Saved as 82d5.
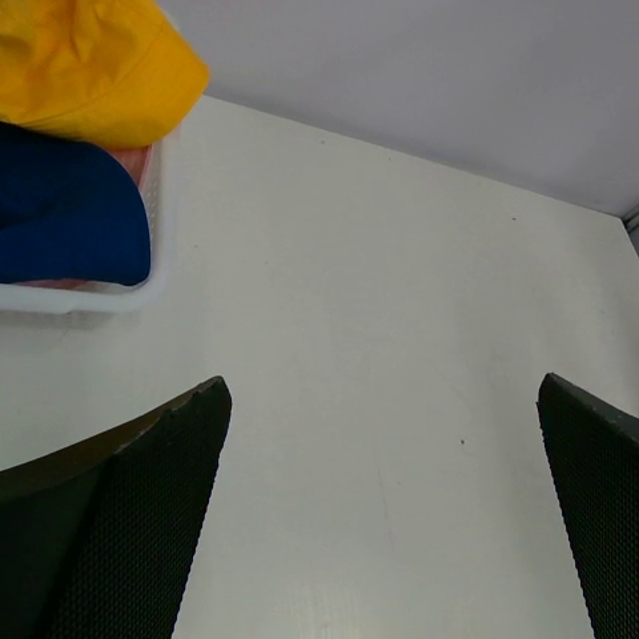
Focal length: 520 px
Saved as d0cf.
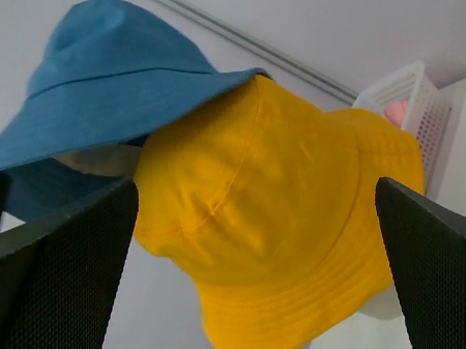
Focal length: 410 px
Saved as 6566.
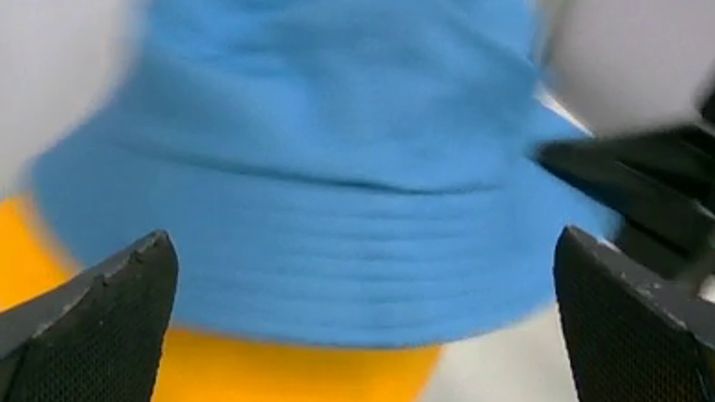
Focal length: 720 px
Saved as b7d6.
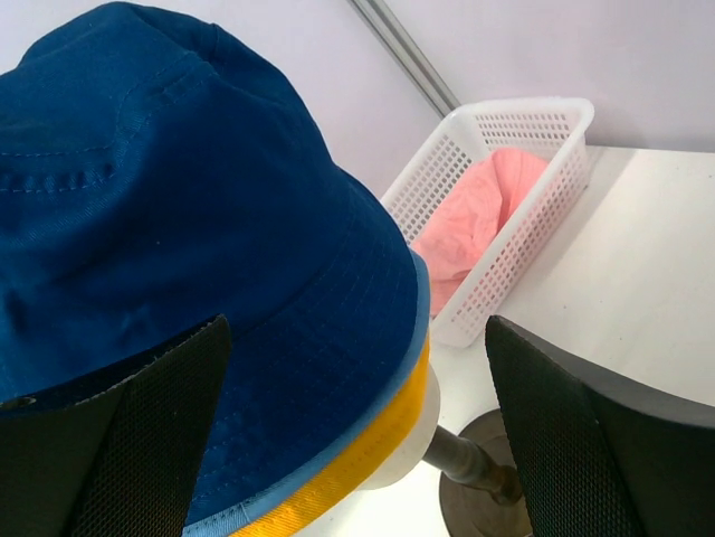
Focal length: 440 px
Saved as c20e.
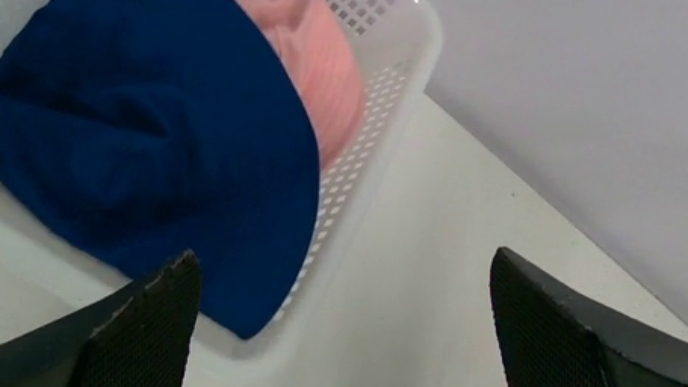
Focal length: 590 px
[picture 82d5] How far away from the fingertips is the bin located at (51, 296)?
276 mm

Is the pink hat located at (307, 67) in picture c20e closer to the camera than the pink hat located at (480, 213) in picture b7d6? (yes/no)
yes

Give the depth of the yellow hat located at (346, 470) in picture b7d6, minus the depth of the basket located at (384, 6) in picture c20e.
-330 mm

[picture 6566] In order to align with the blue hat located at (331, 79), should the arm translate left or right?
left

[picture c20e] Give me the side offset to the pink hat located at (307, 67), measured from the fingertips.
left by 28 mm

